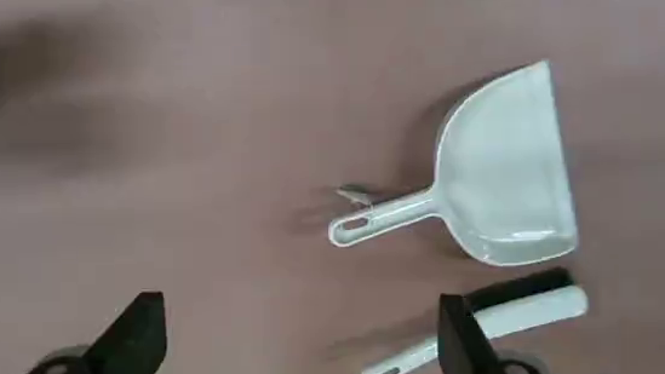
- From the fingertips, how far forward (along the gripper axis) is the dustpan handle at <365, 224>? Roughly is fine.
- approximately 0.42 metres
- The dustpan handle at <365, 224> is on the left or the right of the end effector?
- right
